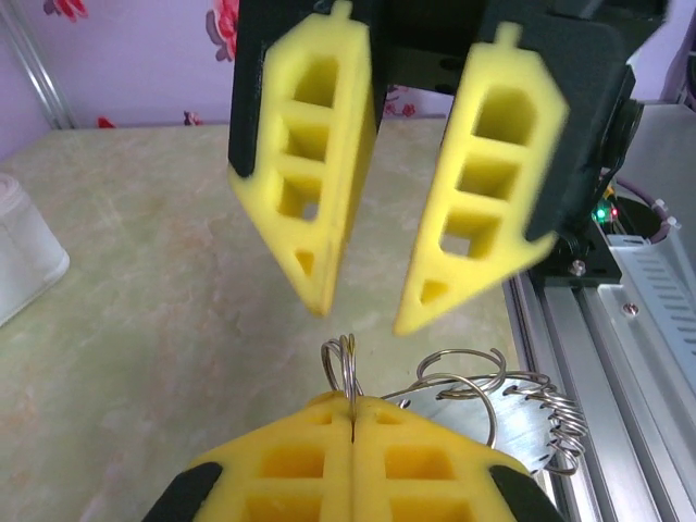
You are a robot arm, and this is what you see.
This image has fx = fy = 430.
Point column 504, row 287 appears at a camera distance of 364 millimeters.
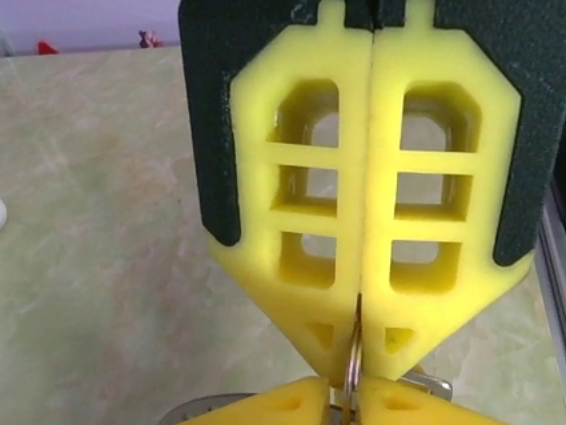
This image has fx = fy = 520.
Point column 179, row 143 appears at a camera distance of 516 millimeters.
